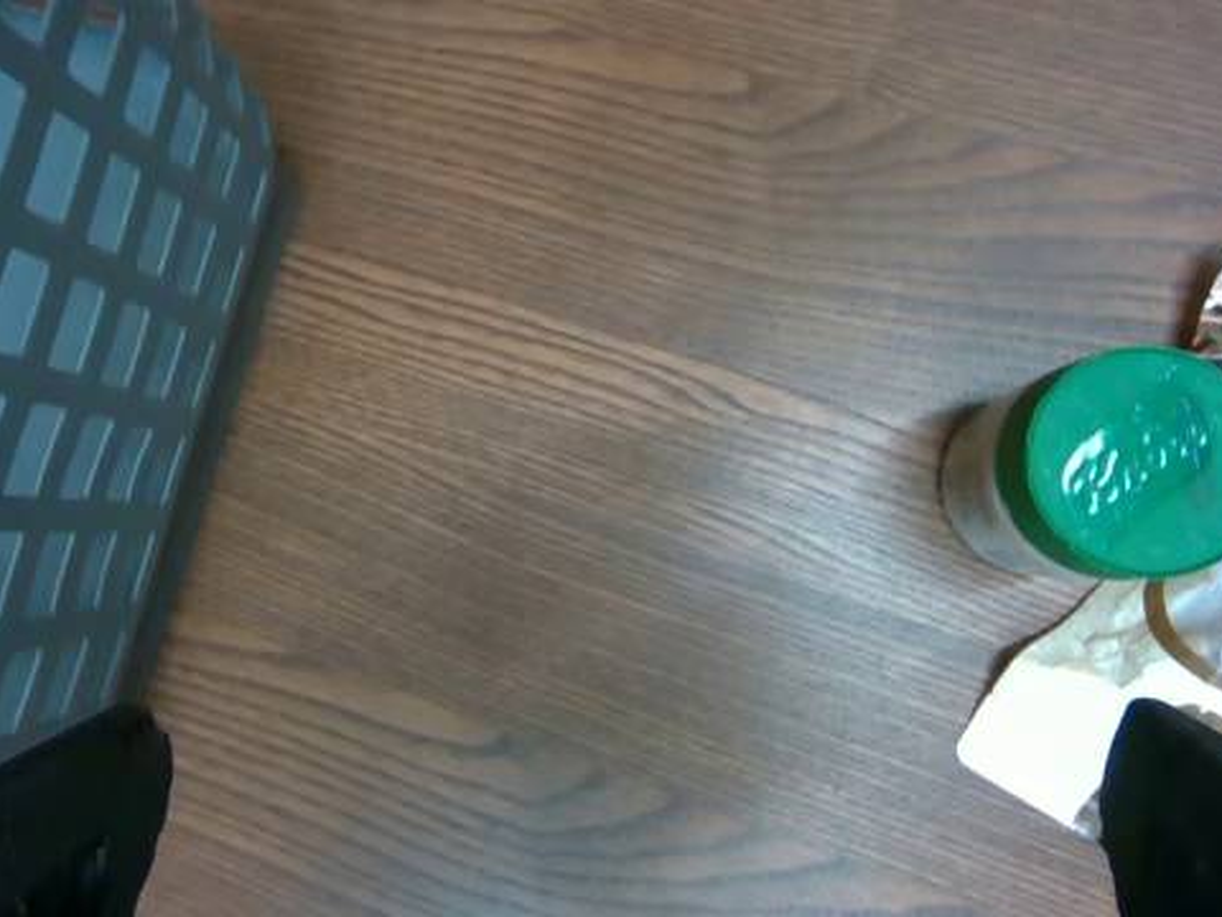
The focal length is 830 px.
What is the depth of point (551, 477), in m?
0.33
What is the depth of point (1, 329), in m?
0.20
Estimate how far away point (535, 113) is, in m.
0.35
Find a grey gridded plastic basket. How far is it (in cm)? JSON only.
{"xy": [36, 202], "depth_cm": 20.2}
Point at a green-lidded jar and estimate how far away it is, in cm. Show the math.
Location: (1106, 472)
Endpoints: (1107, 355), (1107, 576)
Apparent size = 576 − 355 = 221 px
Actual size ≈ 6.2 cm
Depth = focal length × actual size ÷ apparent size = 830 × 6.2 ÷ 221 = 23.3 cm
